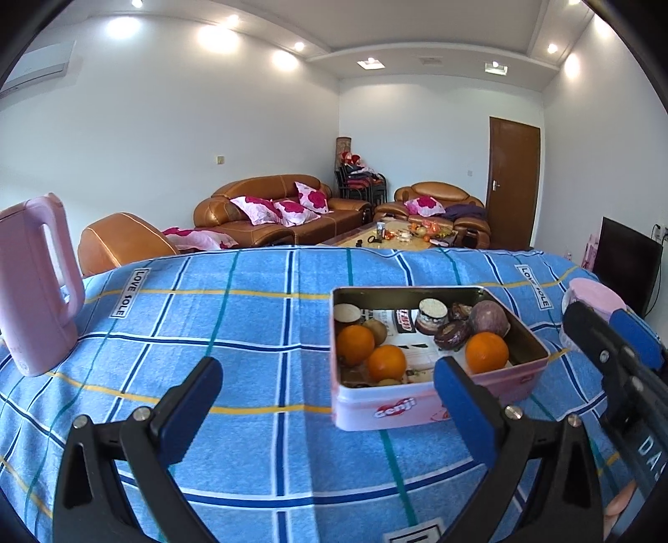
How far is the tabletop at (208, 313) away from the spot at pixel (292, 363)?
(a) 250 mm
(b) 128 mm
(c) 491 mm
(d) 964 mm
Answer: b
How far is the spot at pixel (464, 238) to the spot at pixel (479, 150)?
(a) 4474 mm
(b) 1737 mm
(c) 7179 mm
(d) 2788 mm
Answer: b
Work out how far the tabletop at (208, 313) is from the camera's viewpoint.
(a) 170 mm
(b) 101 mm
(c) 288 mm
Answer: c
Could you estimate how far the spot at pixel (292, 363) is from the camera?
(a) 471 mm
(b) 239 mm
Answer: b
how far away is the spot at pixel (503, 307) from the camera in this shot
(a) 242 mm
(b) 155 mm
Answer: a
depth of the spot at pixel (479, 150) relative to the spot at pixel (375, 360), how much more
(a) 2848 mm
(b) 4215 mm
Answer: a
